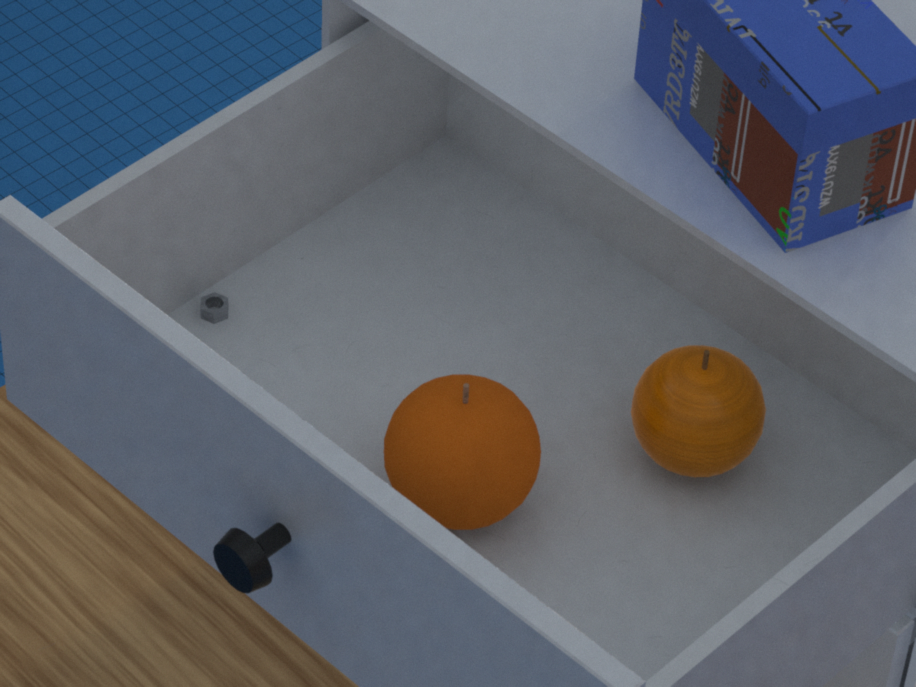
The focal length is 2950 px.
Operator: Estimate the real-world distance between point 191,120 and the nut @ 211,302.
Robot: Approx. 1.59 meters.
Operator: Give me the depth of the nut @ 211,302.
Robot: Approx. 1.38 meters.
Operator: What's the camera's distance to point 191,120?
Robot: Approx. 2.95 meters.
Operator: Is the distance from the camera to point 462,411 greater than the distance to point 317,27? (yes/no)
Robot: No.
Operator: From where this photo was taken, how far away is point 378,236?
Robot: Approx. 1.43 meters.
